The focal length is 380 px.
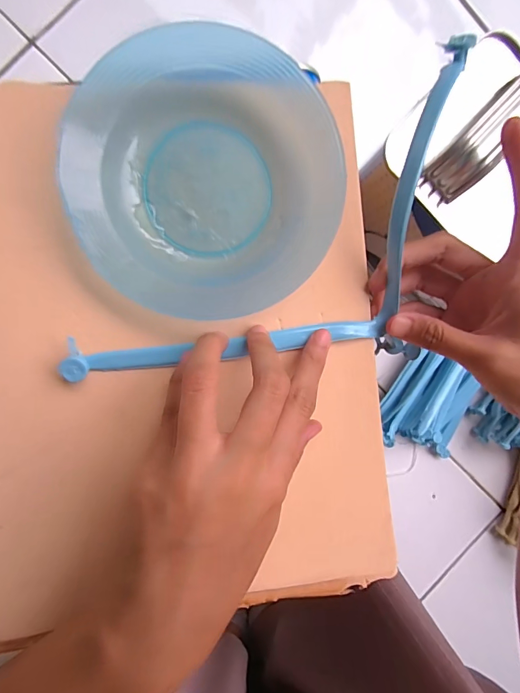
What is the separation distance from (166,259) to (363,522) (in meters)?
0.18

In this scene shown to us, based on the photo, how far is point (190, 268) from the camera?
7.61 inches

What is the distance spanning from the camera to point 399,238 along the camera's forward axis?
193 mm

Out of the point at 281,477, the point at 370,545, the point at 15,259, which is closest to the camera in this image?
the point at 281,477

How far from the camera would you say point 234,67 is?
177 millimetres

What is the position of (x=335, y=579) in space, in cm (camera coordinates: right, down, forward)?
(4.3, 13.3, 21.6)

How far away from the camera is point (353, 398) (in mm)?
217

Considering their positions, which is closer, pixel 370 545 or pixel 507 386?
pixel 507 386

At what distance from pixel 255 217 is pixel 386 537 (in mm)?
194

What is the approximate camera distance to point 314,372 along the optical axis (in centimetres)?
19.6

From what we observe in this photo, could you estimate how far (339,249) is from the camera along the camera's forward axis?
0.21 meters

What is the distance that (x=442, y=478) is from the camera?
49.1 cm

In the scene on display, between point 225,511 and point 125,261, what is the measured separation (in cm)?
12.2

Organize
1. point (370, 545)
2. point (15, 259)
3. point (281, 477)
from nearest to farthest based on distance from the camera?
point (281, 477)
point (15, 259)
point (370, 545)

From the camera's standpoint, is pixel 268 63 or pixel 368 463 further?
pixel 368 463

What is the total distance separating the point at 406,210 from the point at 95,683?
0.25 m

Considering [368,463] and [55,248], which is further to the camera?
[368,463]

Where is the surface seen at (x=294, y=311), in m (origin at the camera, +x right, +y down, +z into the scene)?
(0.019, -0.020, 0.211)

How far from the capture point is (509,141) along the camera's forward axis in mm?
181

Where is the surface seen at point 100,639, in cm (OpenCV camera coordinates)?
(-6.5, 12.0, 15.5)

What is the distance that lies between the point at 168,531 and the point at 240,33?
21.8cm

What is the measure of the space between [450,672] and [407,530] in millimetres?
331

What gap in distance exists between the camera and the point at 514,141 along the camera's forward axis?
179 millimetres
